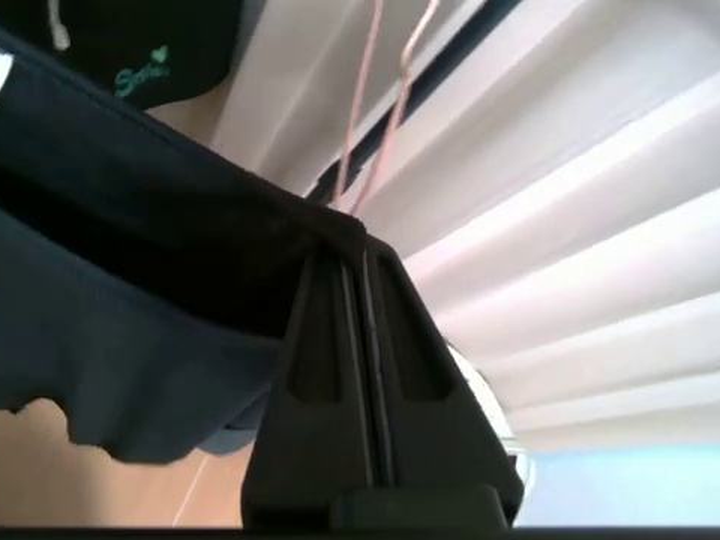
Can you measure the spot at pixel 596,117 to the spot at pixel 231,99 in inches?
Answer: 19.5
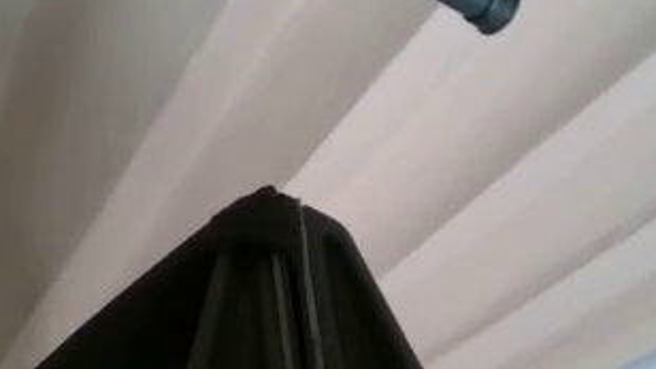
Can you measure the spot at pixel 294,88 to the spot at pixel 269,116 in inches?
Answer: 1.6
